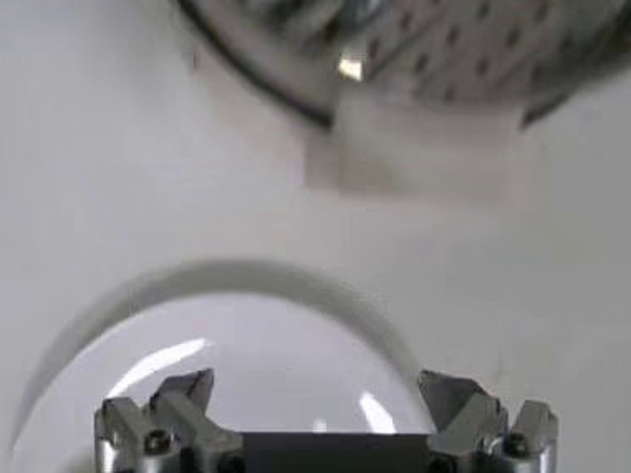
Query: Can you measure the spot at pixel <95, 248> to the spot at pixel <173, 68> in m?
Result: around 0.149m
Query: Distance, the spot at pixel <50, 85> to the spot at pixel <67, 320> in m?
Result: around 0.175m
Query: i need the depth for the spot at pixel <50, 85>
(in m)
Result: around 0.404m
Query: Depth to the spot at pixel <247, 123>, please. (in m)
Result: around 0.427m
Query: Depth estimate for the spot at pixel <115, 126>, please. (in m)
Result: around 0.410m
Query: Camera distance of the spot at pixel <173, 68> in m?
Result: around 0.420m
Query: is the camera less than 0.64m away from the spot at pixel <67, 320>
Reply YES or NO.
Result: YES
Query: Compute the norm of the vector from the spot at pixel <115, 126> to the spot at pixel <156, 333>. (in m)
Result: around 0.158m
